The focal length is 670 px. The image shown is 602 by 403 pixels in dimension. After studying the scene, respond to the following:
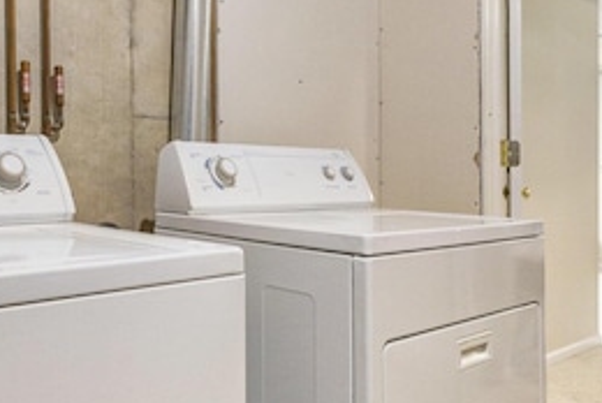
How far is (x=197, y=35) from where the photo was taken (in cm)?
188

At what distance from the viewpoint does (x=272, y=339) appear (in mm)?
1395

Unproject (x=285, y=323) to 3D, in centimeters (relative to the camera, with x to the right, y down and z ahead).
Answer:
(-4, 24, 136)

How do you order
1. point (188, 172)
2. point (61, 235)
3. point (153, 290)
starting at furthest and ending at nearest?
point (188, 172) > point (61, 235) > point (153, 290)

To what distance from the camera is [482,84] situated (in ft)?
7.49

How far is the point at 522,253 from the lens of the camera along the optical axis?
5.30ft

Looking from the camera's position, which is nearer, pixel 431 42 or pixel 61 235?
pixel 61 235

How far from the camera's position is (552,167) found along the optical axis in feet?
12.8

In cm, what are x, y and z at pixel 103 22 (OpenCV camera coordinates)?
(-55, -50, 177)

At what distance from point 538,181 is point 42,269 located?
335cm

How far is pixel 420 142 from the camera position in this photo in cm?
246

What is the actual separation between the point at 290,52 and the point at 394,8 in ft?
1.63

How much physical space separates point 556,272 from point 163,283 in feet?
11.0

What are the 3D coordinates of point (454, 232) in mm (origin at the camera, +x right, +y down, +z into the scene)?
(301, 61, 1416)

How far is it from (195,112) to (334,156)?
445 millimetres

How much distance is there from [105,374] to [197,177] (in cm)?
82

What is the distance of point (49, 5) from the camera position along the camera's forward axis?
1.64 m

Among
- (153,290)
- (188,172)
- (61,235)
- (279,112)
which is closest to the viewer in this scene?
(153,290)

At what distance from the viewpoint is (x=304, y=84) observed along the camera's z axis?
231cm

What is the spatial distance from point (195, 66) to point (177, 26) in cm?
14

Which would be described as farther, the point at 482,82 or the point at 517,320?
the point at 482,82

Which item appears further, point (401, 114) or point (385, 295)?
point (401, 114)

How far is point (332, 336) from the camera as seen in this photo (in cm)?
128
